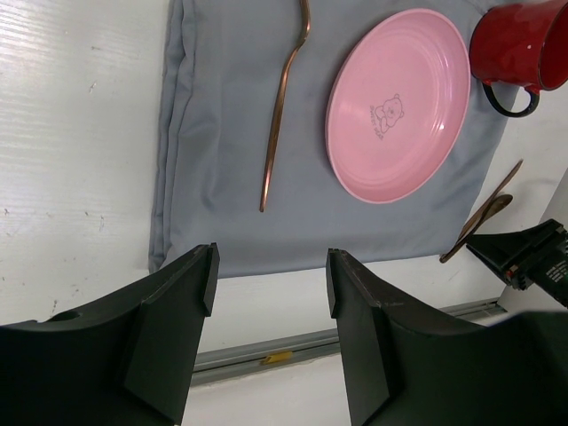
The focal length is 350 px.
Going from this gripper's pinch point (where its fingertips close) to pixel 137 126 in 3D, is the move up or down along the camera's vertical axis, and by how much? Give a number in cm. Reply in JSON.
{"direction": "up", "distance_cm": 8.6}

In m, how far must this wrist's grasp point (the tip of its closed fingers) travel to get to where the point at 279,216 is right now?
0.222

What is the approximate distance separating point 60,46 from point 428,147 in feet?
1.252

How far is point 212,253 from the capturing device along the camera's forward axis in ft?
0.490

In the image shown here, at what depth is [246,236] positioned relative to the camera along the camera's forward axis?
1.179ft

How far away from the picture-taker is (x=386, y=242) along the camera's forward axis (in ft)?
1.565

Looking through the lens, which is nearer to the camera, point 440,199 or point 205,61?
point 205,61

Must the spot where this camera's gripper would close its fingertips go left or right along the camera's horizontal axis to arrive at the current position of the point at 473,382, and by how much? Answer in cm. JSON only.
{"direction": "right", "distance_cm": 3.0}

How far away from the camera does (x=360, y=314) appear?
91 millimetres

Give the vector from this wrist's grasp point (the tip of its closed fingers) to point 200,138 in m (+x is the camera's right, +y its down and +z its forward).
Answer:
(-0.062, -0.080, 0.133)

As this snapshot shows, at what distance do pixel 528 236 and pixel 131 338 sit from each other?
0.583 m

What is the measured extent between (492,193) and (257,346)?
44.5cm

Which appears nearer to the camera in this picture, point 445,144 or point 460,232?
point 445,144

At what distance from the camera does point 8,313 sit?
27.9cm

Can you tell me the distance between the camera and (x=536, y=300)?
76.0 centimetres

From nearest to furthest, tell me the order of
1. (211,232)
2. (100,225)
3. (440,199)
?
(100,225), (211,232), (440,199)

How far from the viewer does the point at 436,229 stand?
1.717 feet

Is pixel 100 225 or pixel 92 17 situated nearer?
pixel 92 17

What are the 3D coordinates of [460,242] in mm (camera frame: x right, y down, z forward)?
(289, 43, 569)

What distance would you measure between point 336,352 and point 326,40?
42.6 cm

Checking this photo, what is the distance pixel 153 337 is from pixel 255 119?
0.831 ft

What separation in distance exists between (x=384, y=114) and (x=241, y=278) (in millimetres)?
239

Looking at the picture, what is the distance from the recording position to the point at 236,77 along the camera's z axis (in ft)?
0.945

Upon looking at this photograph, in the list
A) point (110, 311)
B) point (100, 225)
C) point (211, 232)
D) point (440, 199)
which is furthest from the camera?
point (440, 199)

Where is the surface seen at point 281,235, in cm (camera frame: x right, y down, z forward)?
(-0.2, 2.1, 38.2)

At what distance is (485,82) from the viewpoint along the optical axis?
1.393ft

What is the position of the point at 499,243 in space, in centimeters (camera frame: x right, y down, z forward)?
(32.8, 4.2, 52.7)
